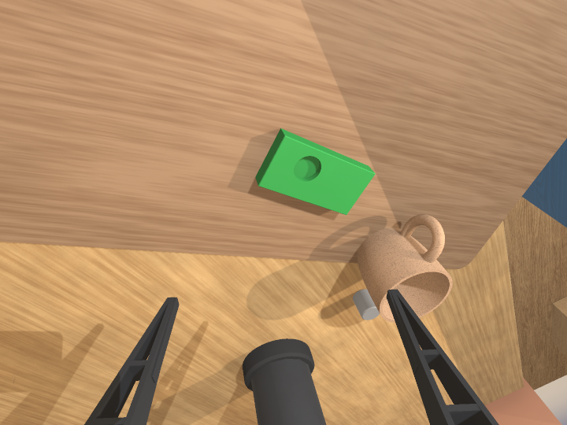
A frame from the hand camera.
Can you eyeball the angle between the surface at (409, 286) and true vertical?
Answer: ~4°
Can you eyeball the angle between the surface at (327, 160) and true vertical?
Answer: ~90°
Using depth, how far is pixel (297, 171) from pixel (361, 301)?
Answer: ~19.1 cm
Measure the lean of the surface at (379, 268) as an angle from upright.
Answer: ~2°
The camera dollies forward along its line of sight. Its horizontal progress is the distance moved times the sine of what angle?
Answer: ~38°
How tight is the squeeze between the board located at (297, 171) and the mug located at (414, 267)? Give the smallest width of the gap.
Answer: ~5.1 cm
